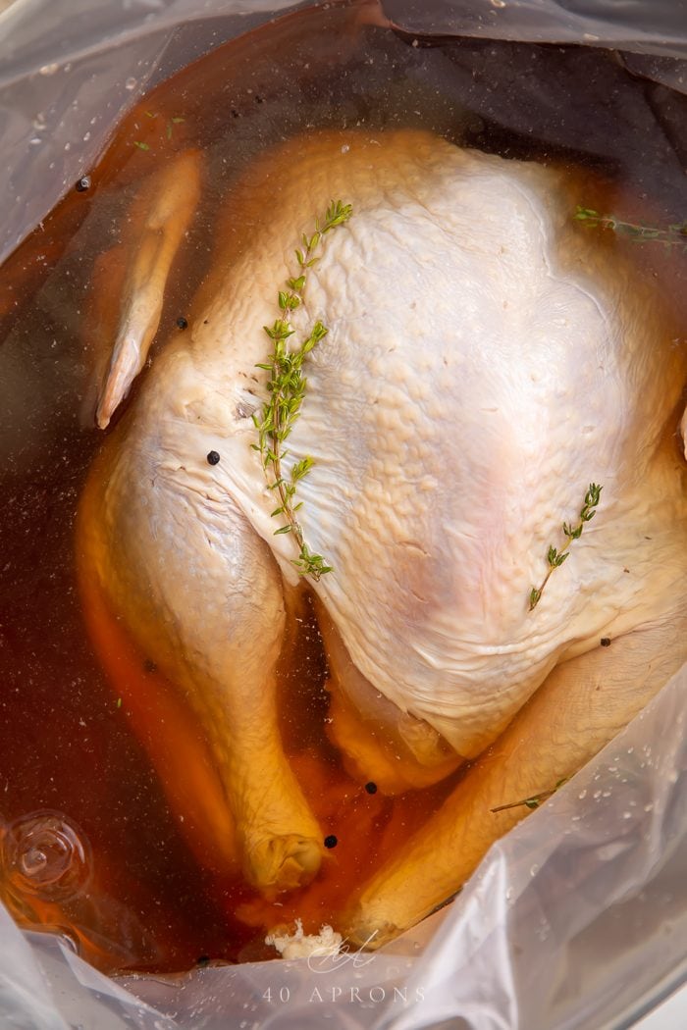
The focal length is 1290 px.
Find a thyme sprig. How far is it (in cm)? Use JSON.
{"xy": [293, 391], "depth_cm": 49.1}
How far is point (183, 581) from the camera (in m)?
0.503
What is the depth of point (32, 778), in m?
0.559
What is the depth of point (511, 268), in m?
0.490
